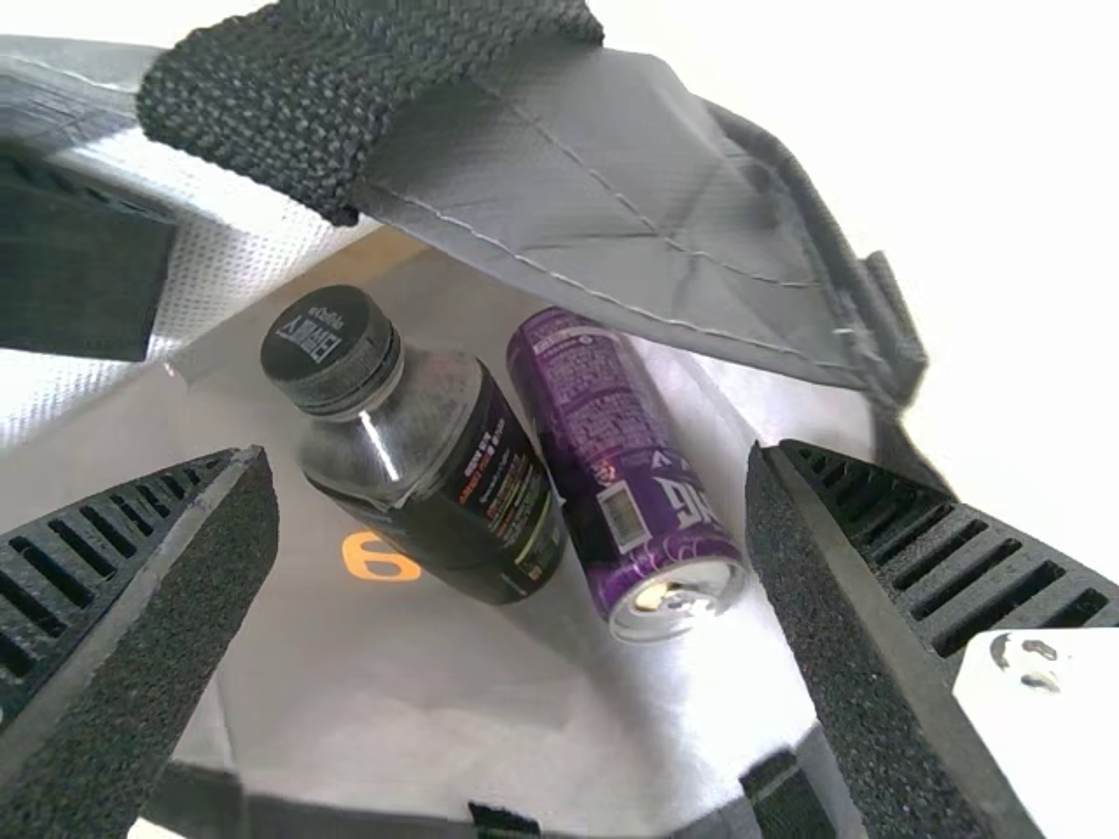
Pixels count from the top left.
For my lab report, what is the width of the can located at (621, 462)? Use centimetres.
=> 5.2
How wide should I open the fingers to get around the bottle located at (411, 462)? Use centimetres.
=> 7.1
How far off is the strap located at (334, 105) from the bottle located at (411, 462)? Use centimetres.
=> 16.5
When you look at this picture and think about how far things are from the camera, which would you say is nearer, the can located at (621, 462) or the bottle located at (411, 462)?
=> bottle
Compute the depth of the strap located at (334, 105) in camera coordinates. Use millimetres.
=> 75
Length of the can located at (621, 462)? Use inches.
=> 6.3
